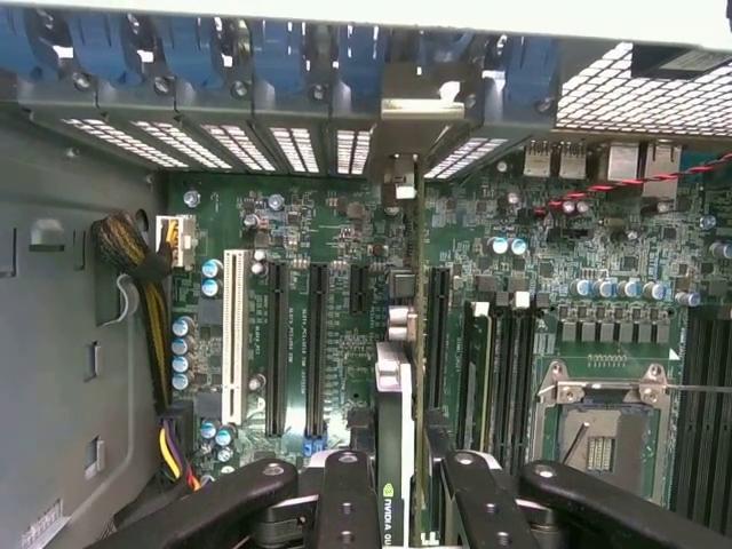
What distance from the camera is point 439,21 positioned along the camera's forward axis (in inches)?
3.12

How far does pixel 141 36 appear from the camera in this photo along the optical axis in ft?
0.358

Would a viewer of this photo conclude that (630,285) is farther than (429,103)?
Yes

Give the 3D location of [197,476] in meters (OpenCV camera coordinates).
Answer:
(-0.088, 0.103, 0.235)

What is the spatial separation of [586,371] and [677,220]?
95mm

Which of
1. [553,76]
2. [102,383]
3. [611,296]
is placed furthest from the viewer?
[611,296]

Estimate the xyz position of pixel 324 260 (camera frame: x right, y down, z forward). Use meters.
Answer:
(-0.021, -0.010, 0.231)

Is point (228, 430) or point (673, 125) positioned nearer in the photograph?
point (673, 125)

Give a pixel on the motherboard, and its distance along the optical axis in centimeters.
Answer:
(344, 229), 23.1 centimeters

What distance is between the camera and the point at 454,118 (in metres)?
0.118

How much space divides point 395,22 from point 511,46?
0.141ft

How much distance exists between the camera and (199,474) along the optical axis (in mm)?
235

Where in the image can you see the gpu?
(391, 383)

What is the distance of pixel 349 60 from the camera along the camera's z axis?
0.107m

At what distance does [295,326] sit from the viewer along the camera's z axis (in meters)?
0.233

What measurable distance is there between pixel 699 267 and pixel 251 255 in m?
0.240

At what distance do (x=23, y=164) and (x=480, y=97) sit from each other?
0.132m

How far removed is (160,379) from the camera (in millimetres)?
223

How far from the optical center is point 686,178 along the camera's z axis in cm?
23.8
